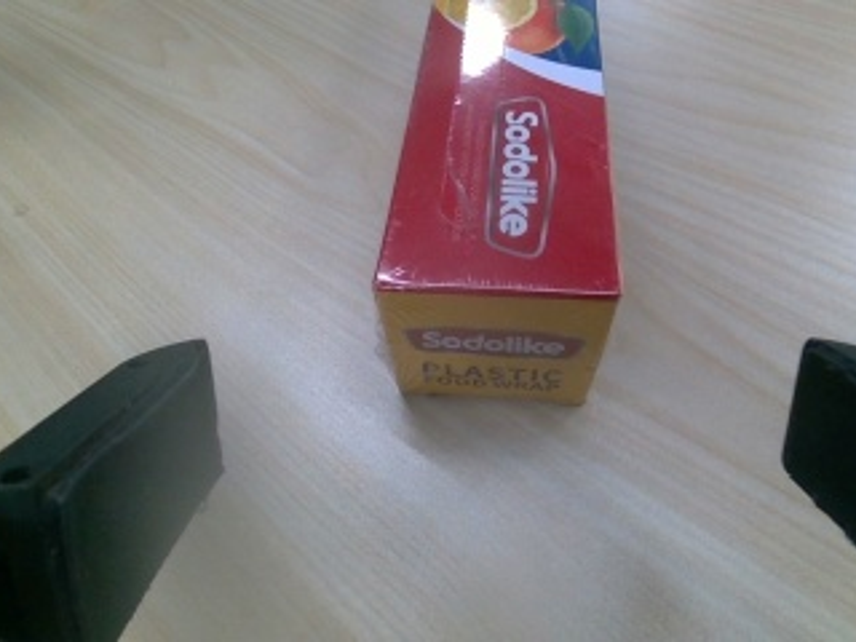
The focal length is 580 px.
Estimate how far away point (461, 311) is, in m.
0.128
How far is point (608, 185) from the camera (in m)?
0.136
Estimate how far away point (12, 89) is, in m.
0.263
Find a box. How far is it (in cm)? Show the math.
Pixel: (498, 263)
Endpoints: (391, 201), (611, 201)
Size in the image = 611 - 391 = 220 px
Physical size ≈ 5.1 cm
Depth = focal length * physical size / size in the image = 580 * 5.1 / 220 = 13.4 cm
